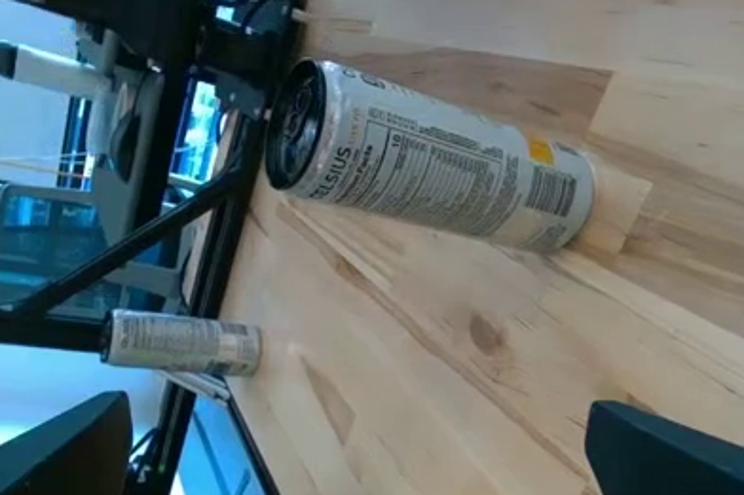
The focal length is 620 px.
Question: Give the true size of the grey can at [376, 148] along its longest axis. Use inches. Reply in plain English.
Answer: I make the grey can at [376, 148] about 6.3 inches.

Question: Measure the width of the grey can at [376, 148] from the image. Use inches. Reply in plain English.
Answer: Roughly 2.0 inches.

